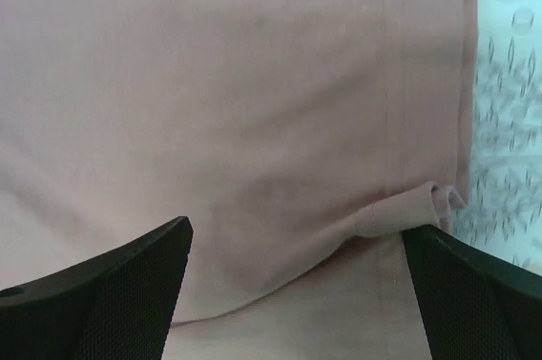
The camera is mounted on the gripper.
What's the camera depth reading for the pink cloth @ x=271, y=92 in centimetres? Number only. 15
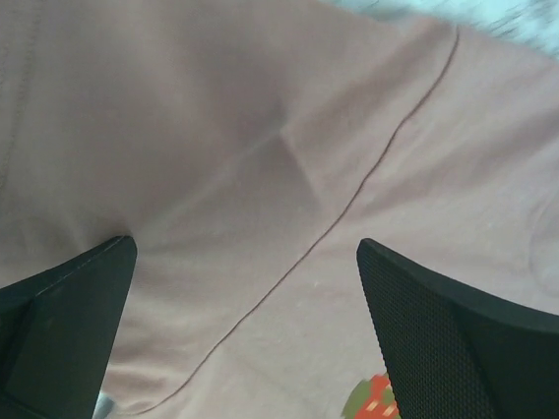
What's the camera depth reading for the pink cloth @ x=210, y=113 in centimetres? Number only. 14
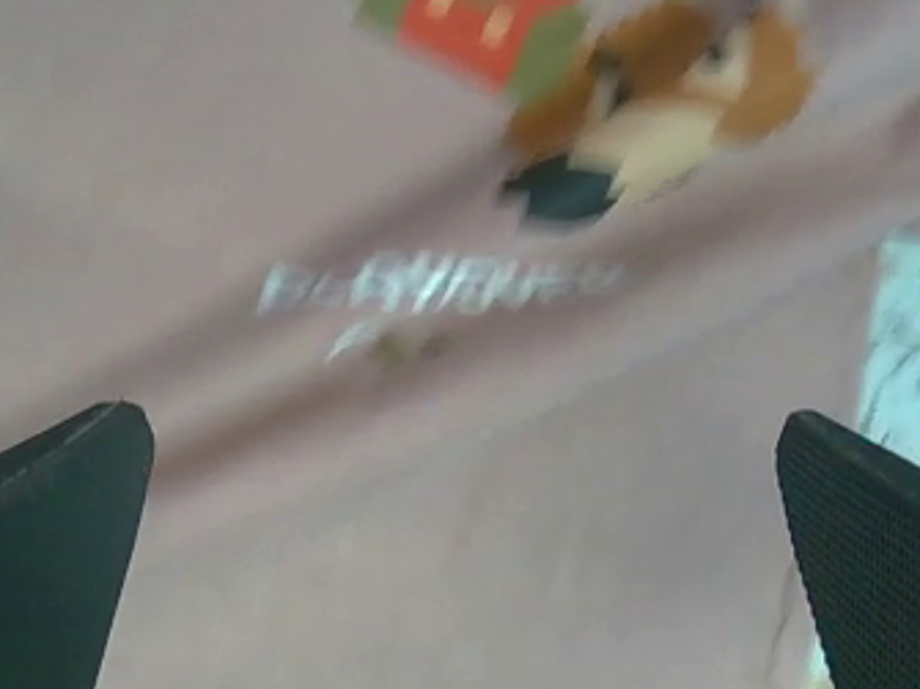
What's the camera depth reading for the pink cloth @ x=12, y=119 in centimetres? Number only. 25
